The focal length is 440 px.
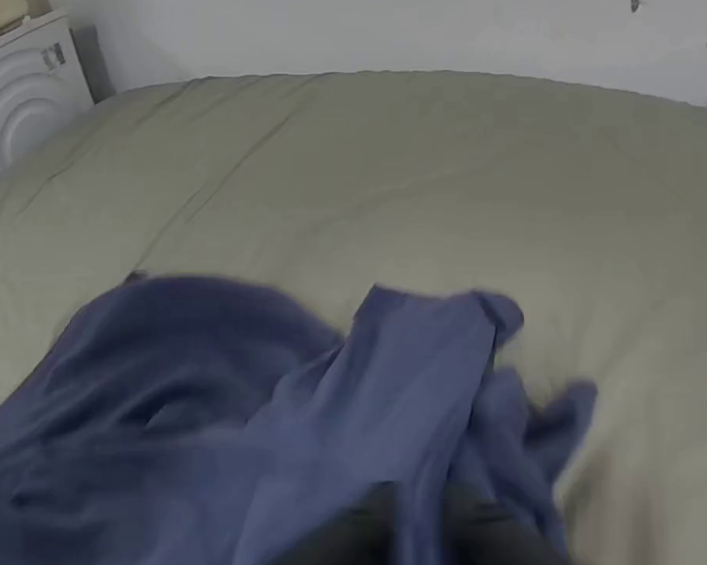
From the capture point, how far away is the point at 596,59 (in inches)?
30.43

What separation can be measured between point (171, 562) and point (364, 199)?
389mm

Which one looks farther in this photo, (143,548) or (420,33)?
(420,33)

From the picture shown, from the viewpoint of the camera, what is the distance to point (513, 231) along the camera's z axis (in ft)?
1.317

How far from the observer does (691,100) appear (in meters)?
0.719

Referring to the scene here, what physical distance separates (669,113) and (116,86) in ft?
5.488

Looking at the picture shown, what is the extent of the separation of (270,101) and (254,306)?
0.606 m

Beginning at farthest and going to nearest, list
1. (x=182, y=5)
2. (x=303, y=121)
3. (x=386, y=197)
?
(x=182, y=5), (x=303, y=121), (x=386, y=197)

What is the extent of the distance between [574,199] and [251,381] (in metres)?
0.371

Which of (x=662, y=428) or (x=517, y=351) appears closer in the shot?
(x=662, y=428)

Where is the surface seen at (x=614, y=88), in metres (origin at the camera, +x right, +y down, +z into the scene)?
(0.555, -0.437, 0.791)

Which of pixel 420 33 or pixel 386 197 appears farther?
pixel 420 33

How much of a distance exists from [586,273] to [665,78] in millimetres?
742

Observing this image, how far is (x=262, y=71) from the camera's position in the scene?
1.125 meters

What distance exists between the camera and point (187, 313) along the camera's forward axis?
0.346m

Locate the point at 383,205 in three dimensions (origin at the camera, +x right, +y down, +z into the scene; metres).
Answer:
(0.031, -0.082, 0.467)

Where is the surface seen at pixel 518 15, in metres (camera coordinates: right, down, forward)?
(0.331, -0.579, 0.788)

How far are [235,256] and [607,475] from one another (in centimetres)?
37.7

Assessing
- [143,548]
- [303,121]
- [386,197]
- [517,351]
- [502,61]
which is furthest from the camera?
[502,61]

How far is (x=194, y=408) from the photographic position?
0.299 meters

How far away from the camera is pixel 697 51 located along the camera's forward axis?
2.139ft

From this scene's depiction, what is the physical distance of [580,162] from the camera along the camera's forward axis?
0.491 metres

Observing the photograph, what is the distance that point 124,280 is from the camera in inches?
17.53
